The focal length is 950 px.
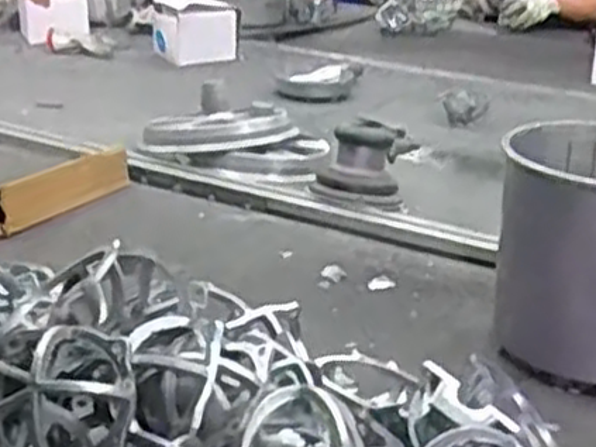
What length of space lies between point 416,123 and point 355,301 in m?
0.726

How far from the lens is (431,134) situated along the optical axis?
154.4 cm

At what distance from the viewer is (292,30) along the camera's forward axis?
222.0 centimetres

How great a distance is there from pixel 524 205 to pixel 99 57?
1328mm

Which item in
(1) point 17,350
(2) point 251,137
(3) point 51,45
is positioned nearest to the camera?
(1) point 17,350

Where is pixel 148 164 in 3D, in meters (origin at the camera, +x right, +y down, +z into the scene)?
(-0.186, -0.074, 1.191)

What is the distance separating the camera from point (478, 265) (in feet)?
3.243

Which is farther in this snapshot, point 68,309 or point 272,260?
point 272,260

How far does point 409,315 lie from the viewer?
871mm

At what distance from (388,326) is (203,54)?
43.93 inches

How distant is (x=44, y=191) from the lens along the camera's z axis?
1036 mm

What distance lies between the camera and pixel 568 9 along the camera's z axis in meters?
2.408

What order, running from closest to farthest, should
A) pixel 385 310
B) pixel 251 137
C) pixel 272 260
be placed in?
pixel 385 310
pixel 272 260
pixel 251 137

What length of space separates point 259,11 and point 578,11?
82.8 cm

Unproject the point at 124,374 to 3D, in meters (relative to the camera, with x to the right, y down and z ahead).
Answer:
(-0.098, 0.085, 0.543)

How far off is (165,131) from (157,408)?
0.709 meters

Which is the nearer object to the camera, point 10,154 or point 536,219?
point 536,219

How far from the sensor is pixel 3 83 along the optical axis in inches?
61.56

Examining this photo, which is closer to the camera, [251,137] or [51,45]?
[251,137]

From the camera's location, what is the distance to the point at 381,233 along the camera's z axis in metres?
1.058

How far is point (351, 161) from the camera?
1105mm

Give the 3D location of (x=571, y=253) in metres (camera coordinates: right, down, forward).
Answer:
(0.206, 0.022, 0.716)

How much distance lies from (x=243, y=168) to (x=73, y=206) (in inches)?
8.64
